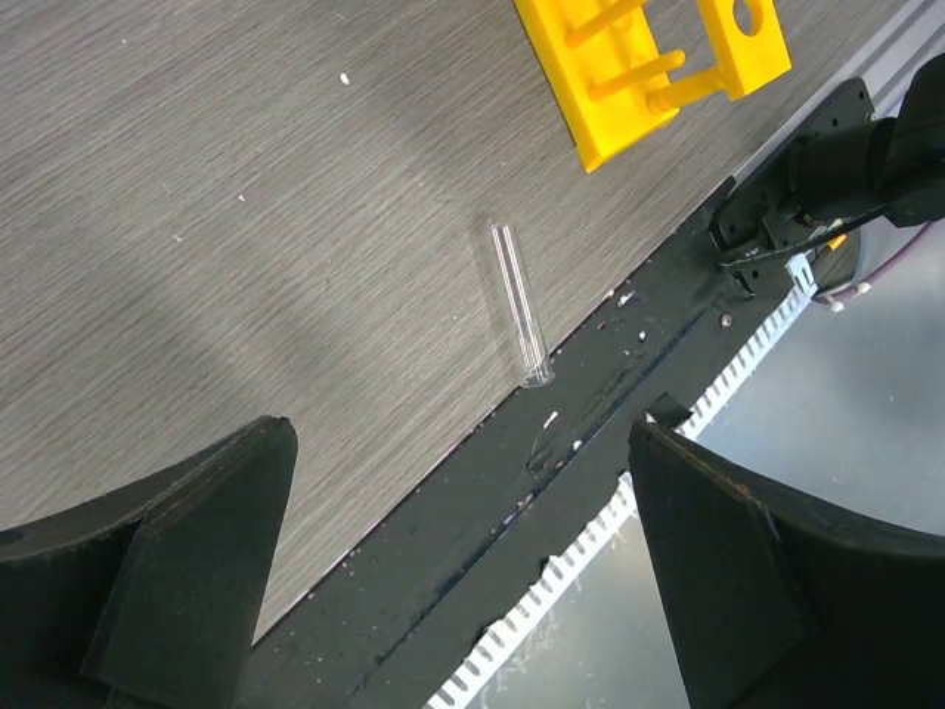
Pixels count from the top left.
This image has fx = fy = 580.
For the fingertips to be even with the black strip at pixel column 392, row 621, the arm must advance 0.5 in.
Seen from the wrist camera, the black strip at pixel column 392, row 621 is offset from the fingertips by 1.7 in to the left.
